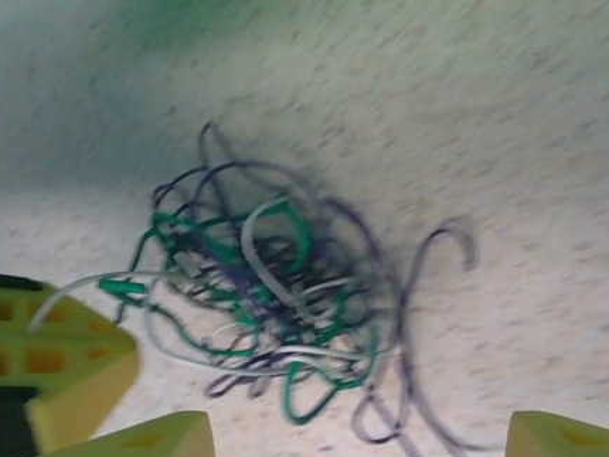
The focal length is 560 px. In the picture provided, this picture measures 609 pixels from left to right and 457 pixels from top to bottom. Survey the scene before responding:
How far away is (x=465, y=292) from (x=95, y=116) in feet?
0.784

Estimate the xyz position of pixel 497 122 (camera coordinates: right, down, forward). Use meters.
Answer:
(0.071, -0.039, 0.200)

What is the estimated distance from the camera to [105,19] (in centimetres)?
33.1

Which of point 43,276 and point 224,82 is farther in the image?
point 43,276

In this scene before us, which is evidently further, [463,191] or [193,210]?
[193,210]

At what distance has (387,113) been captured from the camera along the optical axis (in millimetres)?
225

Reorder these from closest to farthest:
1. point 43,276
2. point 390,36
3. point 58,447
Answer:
point 58,447 → point 390,36 → point 43,276

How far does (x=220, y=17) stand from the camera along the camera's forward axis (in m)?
0.280

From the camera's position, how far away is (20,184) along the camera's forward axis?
0.371 meters

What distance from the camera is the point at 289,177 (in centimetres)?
25.1

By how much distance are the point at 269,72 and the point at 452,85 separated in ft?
0.297

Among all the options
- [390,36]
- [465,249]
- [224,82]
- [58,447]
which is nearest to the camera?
[58,447]

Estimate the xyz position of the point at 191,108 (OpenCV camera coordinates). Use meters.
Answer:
(-0.057, -0.061, 0.288)

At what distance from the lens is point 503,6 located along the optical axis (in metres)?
0.201

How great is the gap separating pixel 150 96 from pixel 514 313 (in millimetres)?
219

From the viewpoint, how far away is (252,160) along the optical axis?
0.264 m

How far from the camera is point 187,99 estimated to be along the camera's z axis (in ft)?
0.952

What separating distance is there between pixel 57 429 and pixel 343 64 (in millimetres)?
173

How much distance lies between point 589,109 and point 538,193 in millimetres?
33

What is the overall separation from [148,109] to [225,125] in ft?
0.189

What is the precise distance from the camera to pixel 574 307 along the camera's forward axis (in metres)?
0.182

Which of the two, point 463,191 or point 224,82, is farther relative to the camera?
point 224,82

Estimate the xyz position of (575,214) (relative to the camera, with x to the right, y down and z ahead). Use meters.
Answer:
(0.093, -0.005, 0.183)
